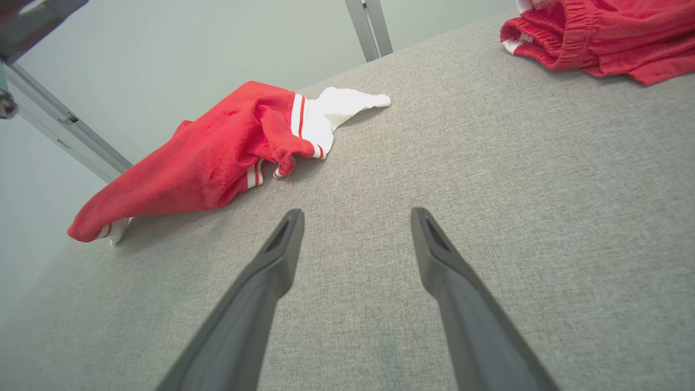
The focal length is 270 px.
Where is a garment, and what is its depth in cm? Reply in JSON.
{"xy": [218, 152], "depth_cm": 25.2}
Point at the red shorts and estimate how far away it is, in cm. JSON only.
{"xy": [598, 27], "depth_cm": 18.3}
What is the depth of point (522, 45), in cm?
26.1
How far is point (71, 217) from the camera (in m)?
0.754
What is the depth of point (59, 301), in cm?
31.9
